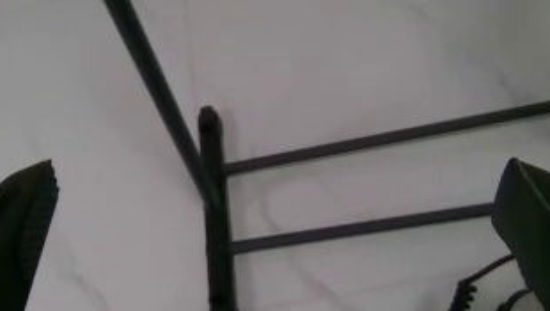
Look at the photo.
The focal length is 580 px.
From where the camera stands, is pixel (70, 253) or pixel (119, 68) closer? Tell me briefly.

Pixel (70, 253) is in front.

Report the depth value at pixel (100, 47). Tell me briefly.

I'd say 117 cm.

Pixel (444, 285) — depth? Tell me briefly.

81 cm or so.

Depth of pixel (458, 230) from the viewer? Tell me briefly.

I'd estimate 86 cm.

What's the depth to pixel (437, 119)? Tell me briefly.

Roughly 97 cm.

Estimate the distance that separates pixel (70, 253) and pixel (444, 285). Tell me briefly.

I'd say 58 cm.

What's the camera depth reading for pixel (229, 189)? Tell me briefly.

The camera is 94 cm from pixel (229, 189).

